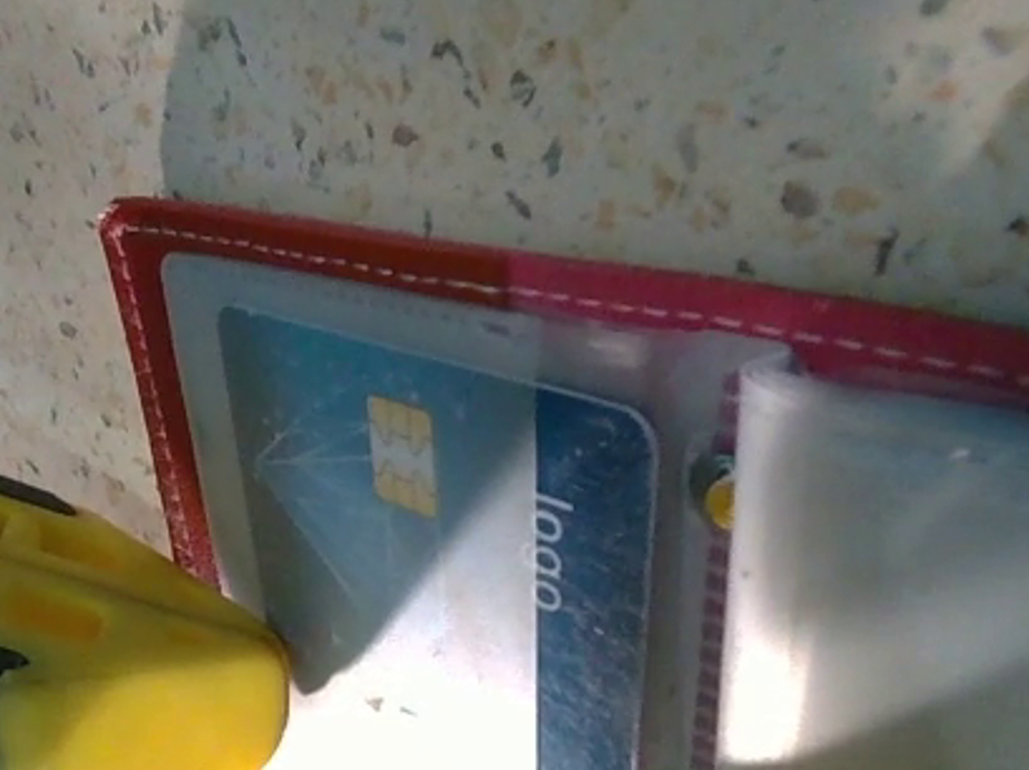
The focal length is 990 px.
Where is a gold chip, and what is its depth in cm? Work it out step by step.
Position in the image: (396, 456)
Edges: (398, 401), (407, 509)
Size in pixels = √((407 - 398)² + (509 - 401)²) = 108 px
True size ≈ 1.1 cm
Distance from the camera = focal length · true size / size in pixels = 990 · 1.1 / 108 = 10.1 cm
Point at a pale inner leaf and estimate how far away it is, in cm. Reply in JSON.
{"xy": [957, 650], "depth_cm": 6.2}
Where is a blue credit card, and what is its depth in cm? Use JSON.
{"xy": [403, 587], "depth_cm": 10.3}
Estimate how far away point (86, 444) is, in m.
0.155
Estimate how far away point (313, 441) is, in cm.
10.3
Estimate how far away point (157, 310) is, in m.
0.113
